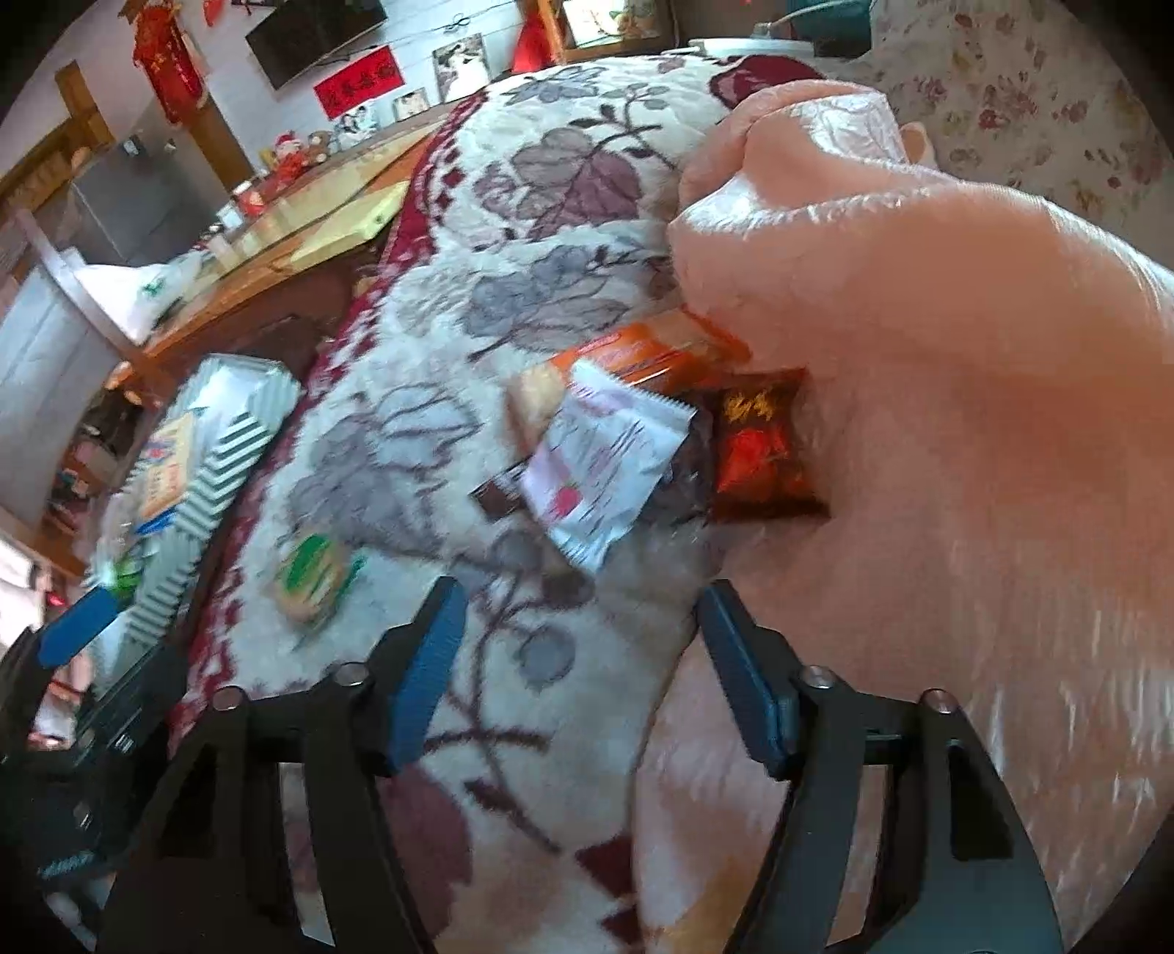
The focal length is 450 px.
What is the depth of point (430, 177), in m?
0.414
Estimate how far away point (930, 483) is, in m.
0.107
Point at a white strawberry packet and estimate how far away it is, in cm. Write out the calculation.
Pixel: (613, 435)
Opposite edges: (560, 549), (635, 388)
Apparent span = √((635 − 560)² + (549 − 388)²) = 178 px
True span ≈ 7.0 cm
Depth = focal length × true span / apparent span = 450 × 7.0 / 178 = 17.7 cm
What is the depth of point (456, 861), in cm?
13.8
